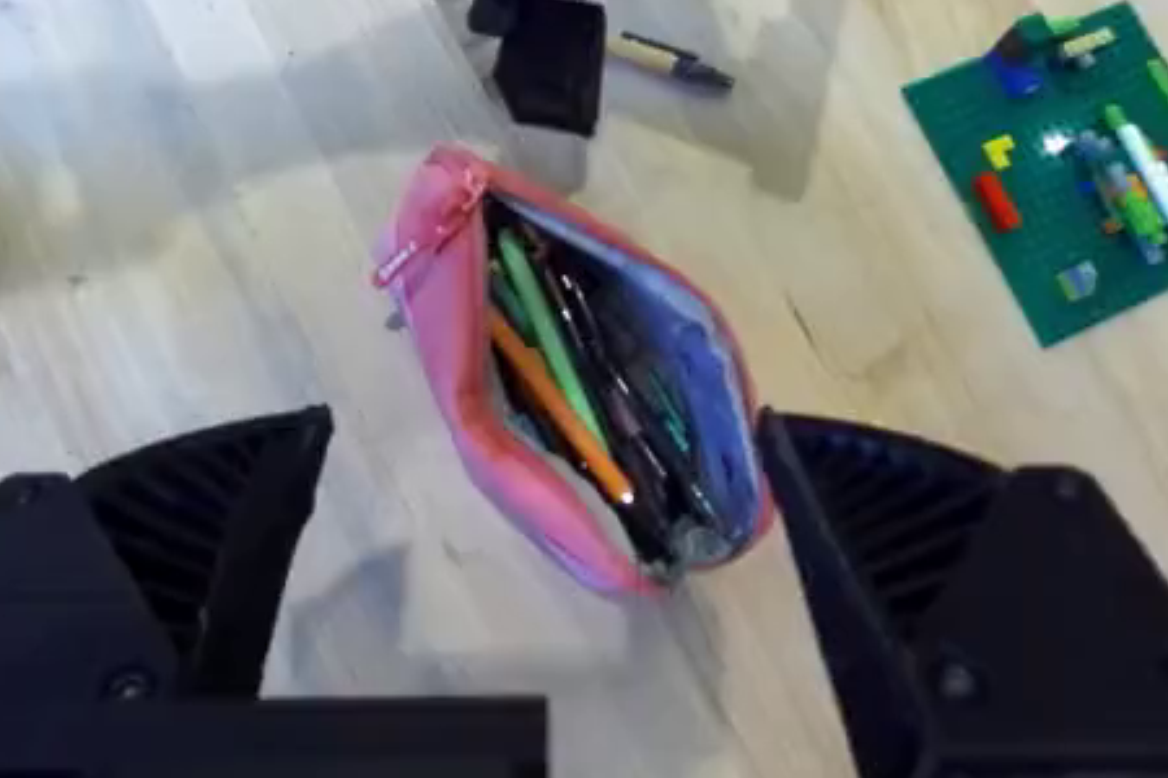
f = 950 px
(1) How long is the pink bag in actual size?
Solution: Best guess, 21.7 centimetres.
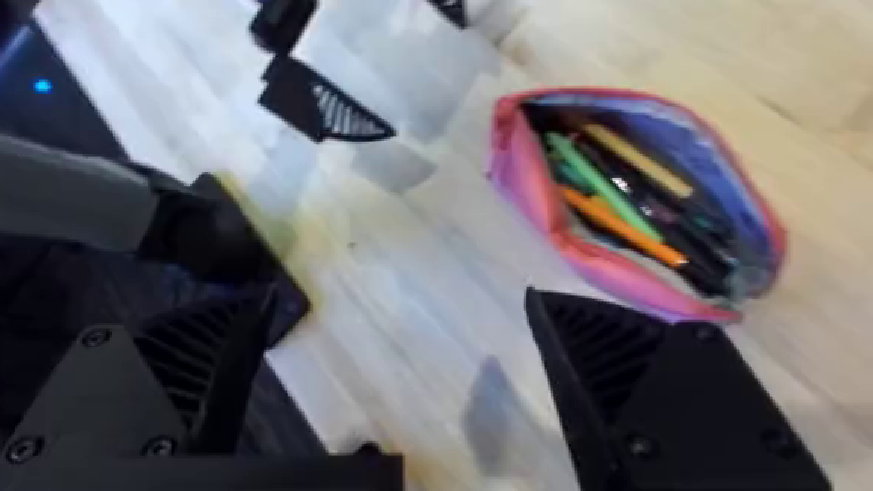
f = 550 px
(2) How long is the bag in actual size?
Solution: Best guess, 19.1 centimetres.
